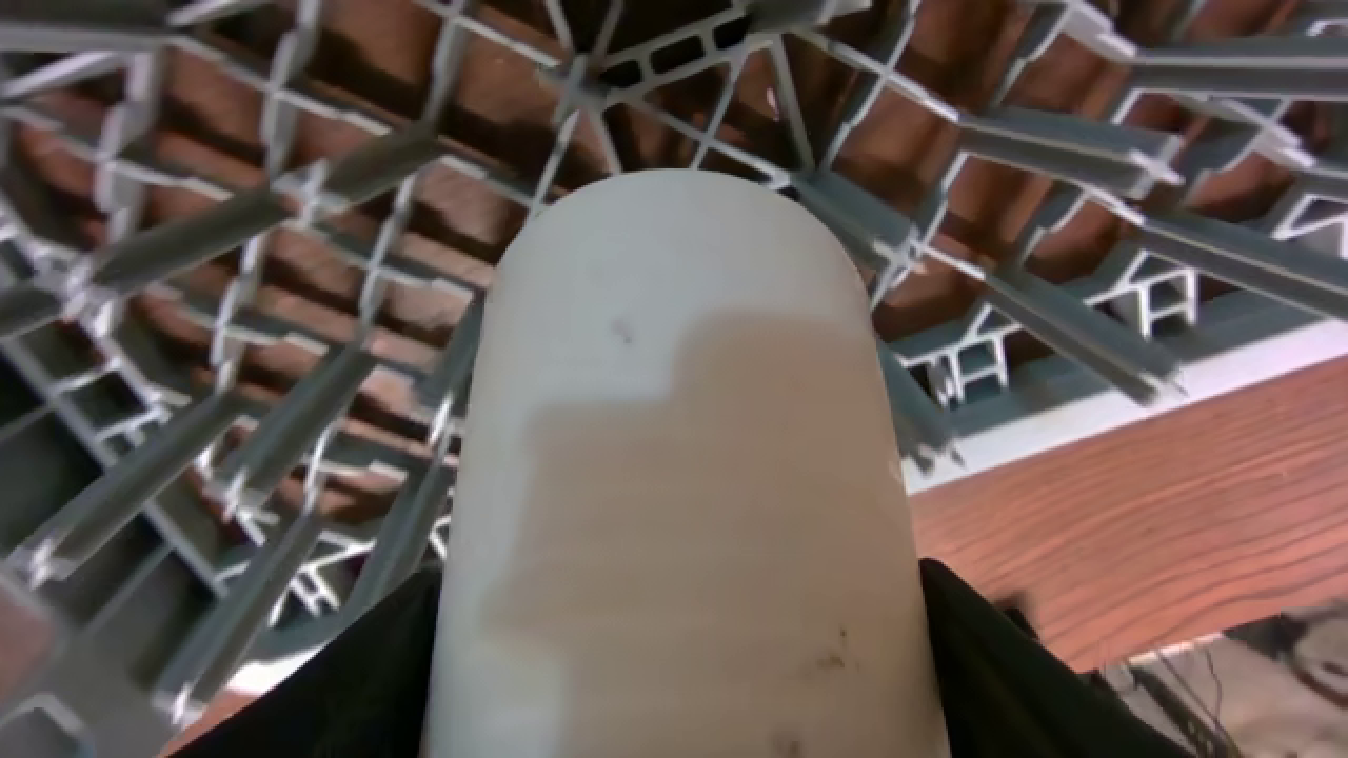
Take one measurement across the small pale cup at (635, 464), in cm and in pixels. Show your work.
True size ≈ 5.5 cm
Endpoints: (462, 464), (898, 464)
Size in pixels = 898 − 462 = 436 px
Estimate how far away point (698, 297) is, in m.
0.084
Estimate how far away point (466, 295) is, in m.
0.224
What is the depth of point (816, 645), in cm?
6.7
